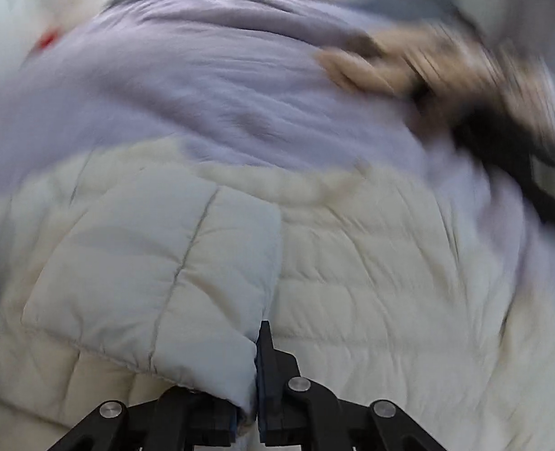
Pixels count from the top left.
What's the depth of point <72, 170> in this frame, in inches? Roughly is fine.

8 inches.

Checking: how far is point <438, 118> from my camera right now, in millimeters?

344 millimeters.

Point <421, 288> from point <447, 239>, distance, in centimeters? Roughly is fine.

6 centimeters.

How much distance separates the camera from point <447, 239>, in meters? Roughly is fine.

0.21 meters.

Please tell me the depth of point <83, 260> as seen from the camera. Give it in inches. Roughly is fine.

3 inches.

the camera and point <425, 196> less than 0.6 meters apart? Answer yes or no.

Yes.

